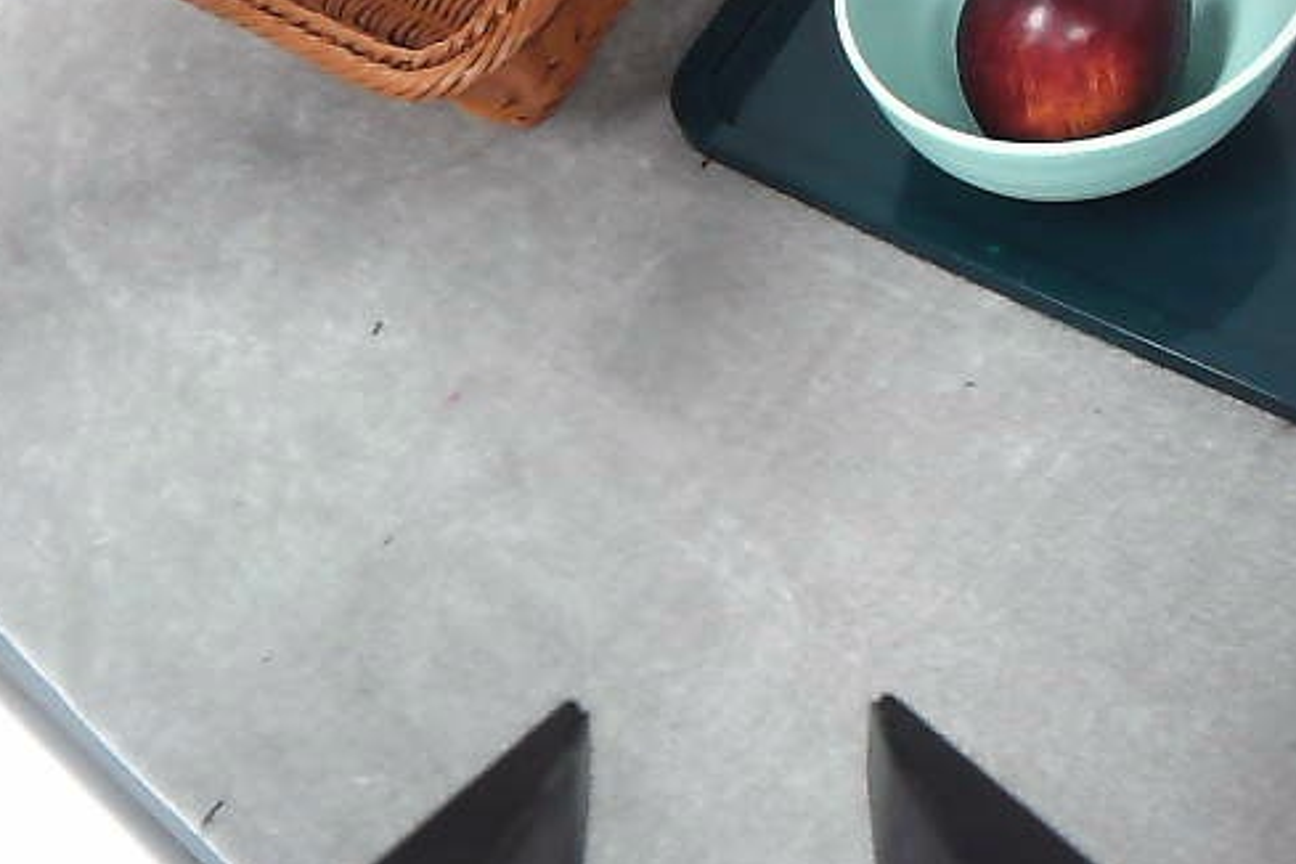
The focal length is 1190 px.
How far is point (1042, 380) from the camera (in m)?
0.325
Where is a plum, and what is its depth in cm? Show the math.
Location: (1074, 17)
Edges: (960, 17), (1186, 17)
Size in the image = 1186 - 960 = 226 px
True size ≈ 5.6 cm
Depth = focal length × true size / size in the image = 1190 × 5.6 / 226 = 29.5 cm
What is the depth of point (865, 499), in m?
0.327
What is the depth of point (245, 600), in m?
0.375
